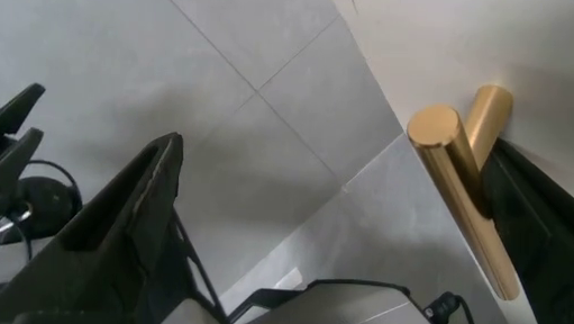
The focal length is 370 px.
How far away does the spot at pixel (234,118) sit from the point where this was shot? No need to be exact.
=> 68 centimetres
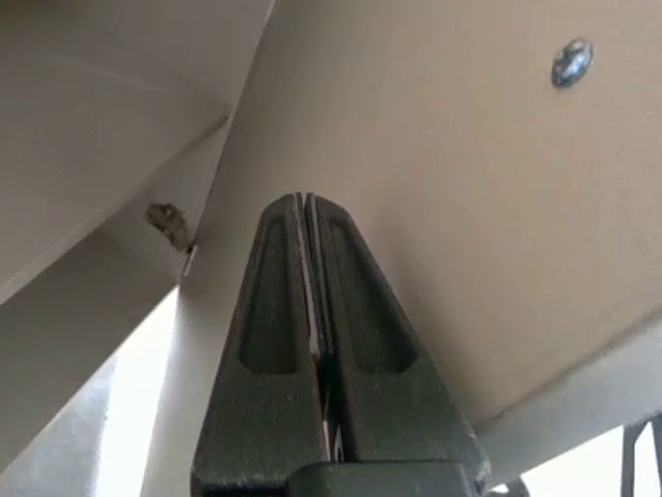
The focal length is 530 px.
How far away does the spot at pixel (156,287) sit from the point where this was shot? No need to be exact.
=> 65 centimetres
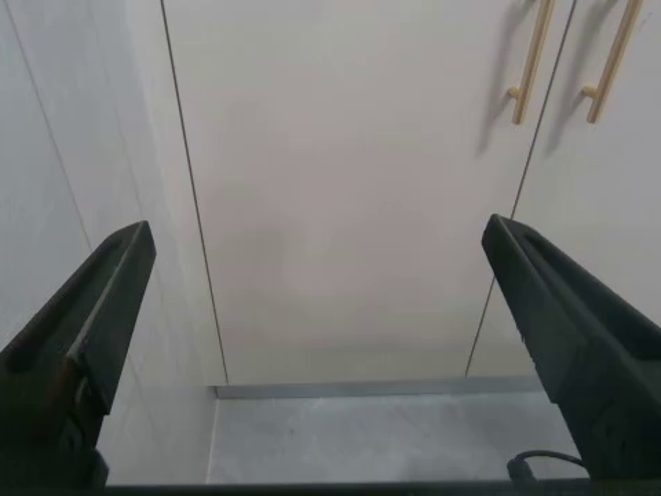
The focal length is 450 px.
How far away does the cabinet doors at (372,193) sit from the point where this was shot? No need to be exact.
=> 53 centimetres
